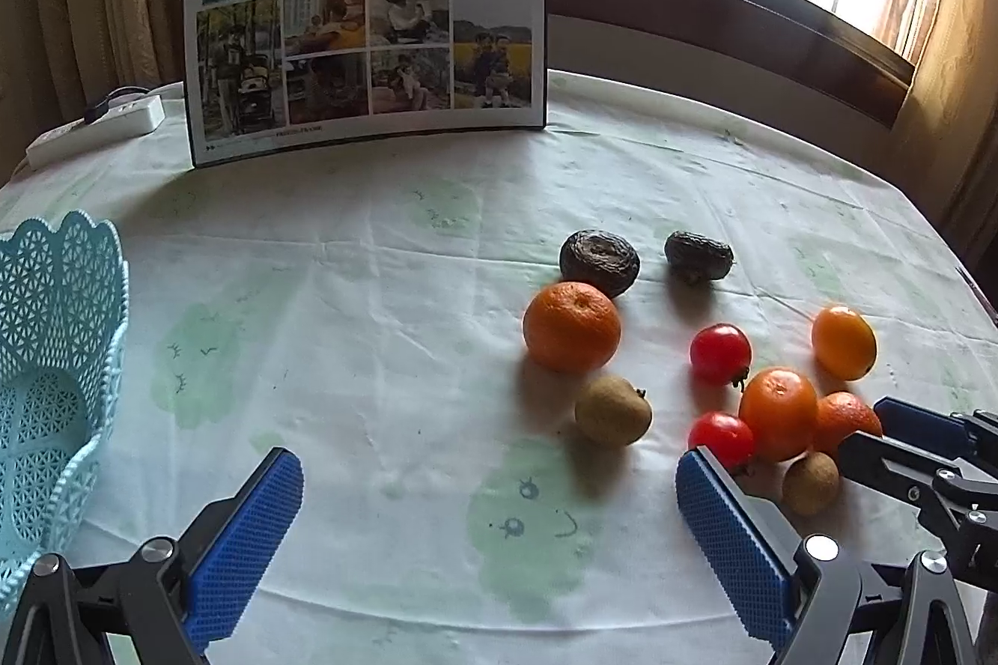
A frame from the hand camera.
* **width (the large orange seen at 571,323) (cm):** 3.9
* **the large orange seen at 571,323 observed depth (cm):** 17.4
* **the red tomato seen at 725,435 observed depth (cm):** 15.0
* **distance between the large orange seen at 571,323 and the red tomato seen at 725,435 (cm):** 7.3
